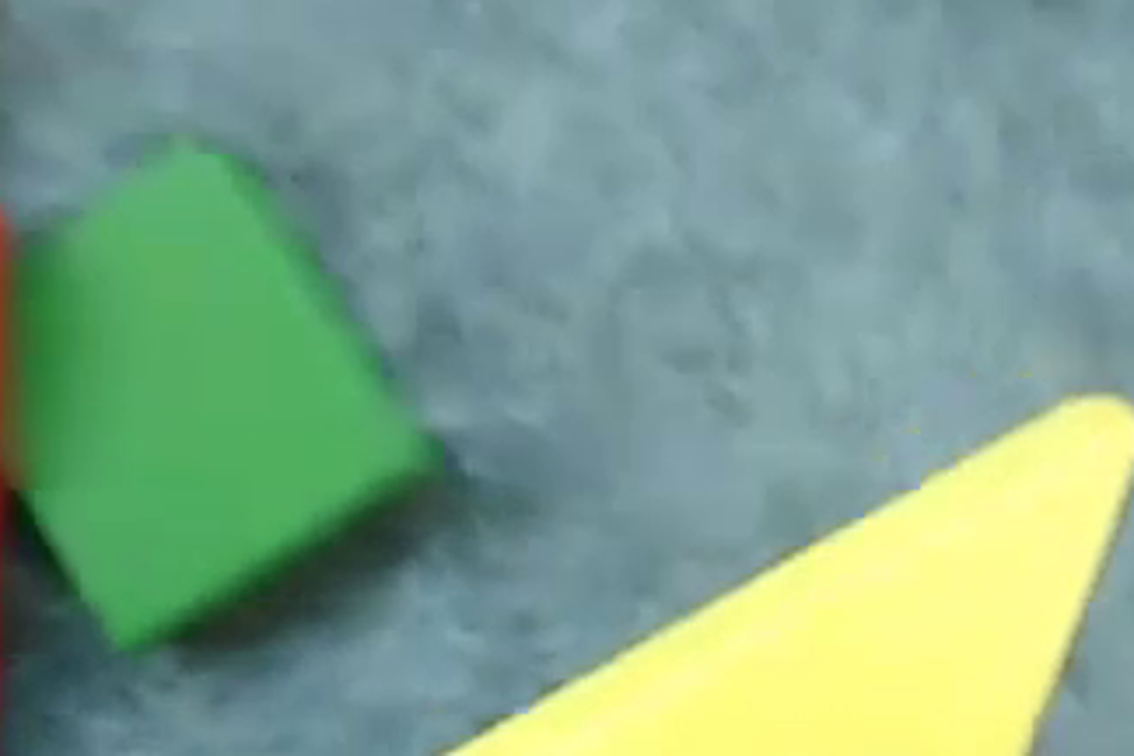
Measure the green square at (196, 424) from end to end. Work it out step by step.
Real span ≈ 3.5 cm
Edges: (68, 225), (284, 561)
Span in the image = √((284 − 68)² + (561 − 225)²) = 399 px
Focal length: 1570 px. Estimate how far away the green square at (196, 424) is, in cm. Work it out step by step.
Distance from the camera = focal length × real span ÷ span in the image = 1570 × 3.5 ÷ 399 = 13.8 cm
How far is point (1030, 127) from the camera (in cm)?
13.1
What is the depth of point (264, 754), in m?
0.159
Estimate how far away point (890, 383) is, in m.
0.138
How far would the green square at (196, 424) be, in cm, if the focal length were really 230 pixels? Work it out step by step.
Distance from the camera = focal length × real span ÷ span in the image = 230 × 3.5 ÷ 399 = 2.0 cm
